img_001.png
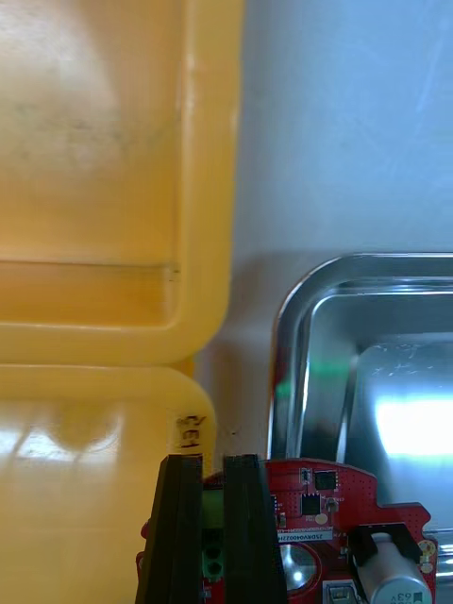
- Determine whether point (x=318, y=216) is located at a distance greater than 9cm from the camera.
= Yes.
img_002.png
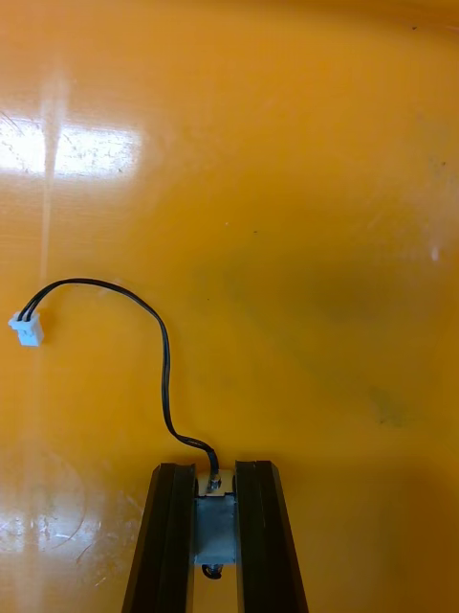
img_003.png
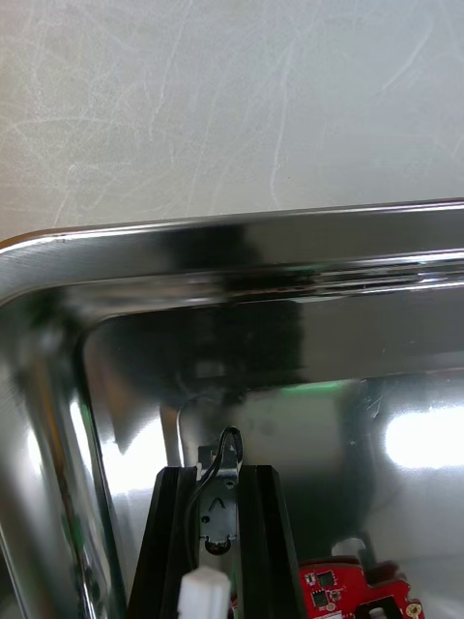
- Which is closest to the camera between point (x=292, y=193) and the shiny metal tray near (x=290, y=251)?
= shiny metal tray near (x=290, y=251)
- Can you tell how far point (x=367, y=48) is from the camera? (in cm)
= 10.3
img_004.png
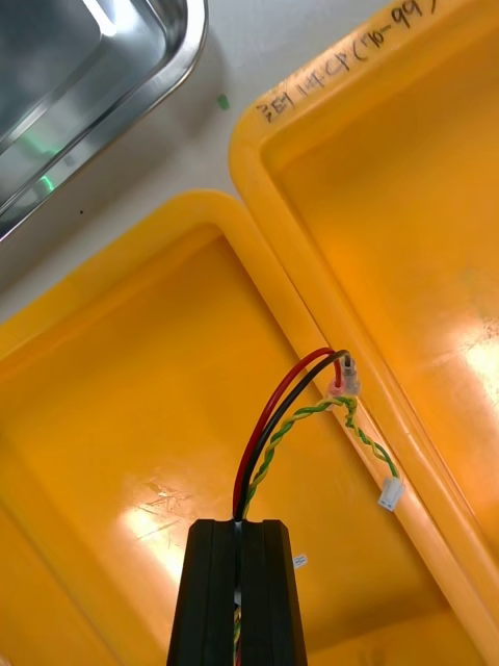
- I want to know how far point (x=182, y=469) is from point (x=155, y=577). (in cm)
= 10.0
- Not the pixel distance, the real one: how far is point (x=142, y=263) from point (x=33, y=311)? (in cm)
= 6.5
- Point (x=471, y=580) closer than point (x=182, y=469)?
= Yes.
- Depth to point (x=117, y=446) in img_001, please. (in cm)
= 21.5
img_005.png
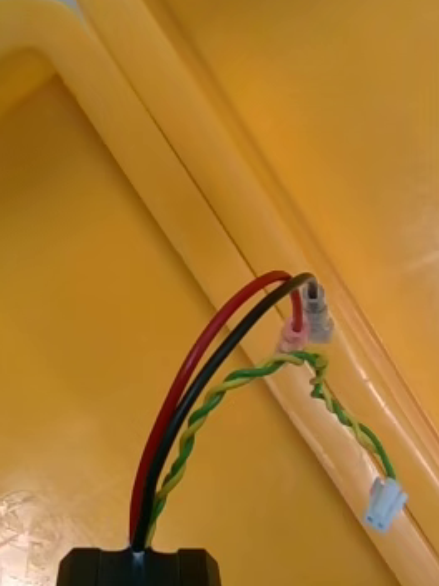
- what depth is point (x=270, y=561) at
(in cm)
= 30.6
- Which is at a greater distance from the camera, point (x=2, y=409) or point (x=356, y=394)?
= point (x=2, y=409)
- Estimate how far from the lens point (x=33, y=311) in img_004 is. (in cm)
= 21.0
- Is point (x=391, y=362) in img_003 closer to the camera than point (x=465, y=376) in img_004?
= Yes.
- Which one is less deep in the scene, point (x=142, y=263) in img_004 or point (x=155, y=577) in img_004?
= point (x=142, y=263) in img_004
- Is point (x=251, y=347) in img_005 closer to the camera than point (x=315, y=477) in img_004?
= Yes.
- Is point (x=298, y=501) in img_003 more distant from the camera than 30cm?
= No.
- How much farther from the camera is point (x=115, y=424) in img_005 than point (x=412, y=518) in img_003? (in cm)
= 13.7
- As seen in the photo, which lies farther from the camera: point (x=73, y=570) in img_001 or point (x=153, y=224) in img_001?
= point (x=73, y=570) in img_001
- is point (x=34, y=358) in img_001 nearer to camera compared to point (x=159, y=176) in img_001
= Yes.
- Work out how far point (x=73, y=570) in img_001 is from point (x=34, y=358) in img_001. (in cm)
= 20.0
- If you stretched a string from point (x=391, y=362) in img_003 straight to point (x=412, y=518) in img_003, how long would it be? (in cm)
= 6.9
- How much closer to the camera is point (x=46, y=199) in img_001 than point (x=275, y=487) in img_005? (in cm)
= 12.1
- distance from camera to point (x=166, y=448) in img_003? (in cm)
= 13.1
